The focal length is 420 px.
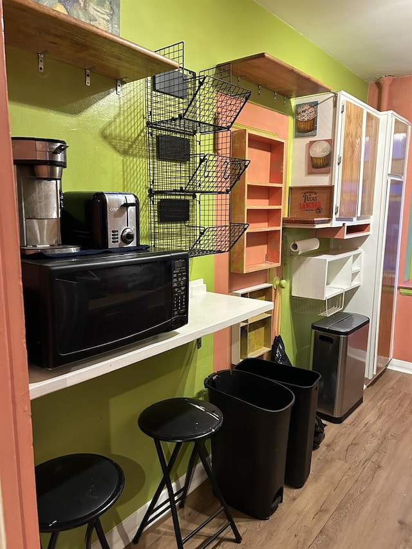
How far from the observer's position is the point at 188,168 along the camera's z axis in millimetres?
2113

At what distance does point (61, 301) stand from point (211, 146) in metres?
1.46

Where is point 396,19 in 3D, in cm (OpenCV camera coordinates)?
(122, -163, 266)

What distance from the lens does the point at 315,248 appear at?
123 inches

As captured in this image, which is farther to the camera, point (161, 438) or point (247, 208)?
point (247, 208)

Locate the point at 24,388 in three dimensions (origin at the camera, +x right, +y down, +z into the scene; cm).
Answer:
(-30, 19, 70)

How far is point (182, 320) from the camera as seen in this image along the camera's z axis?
4.85 ft

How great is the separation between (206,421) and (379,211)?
255 cm

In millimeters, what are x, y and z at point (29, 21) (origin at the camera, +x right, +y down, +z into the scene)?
(-481, -689, 1132)

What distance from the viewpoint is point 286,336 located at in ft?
10.8

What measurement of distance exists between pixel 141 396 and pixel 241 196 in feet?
3.94

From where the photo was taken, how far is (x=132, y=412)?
75.6 inches

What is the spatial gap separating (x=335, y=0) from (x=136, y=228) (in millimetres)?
1982

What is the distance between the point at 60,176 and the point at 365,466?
96.4 inches

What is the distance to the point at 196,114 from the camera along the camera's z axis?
6.85ft

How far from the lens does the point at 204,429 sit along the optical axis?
68.1 inches

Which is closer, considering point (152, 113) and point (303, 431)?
point (152, 113)

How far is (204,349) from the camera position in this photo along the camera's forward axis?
7.77ft

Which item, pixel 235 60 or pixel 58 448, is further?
pixel 235 60

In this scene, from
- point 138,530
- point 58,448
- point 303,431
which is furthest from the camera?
point 303,431

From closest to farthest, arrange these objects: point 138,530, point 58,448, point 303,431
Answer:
point 58,448, point 138,530, point 303,431

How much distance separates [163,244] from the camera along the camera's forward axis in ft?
6.53

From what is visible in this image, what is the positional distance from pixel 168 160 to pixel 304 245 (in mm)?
1425
